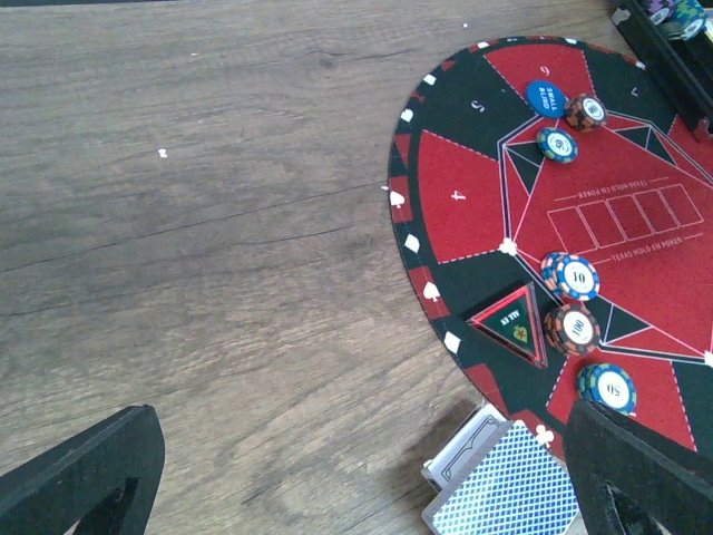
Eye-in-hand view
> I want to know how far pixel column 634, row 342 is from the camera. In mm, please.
The camera is 367 millimetres from pixel column 634, row 342.
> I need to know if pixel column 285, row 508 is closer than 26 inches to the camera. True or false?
True
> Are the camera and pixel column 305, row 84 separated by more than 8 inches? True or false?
True
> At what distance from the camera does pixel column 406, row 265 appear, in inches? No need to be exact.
Pixel column 406, row 265 sits about 14 inches away.
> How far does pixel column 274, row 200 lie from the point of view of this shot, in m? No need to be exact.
Somewhere near 0.34 metres.
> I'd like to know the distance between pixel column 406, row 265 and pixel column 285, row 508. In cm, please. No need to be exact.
Somewhere around 19 centimetres.
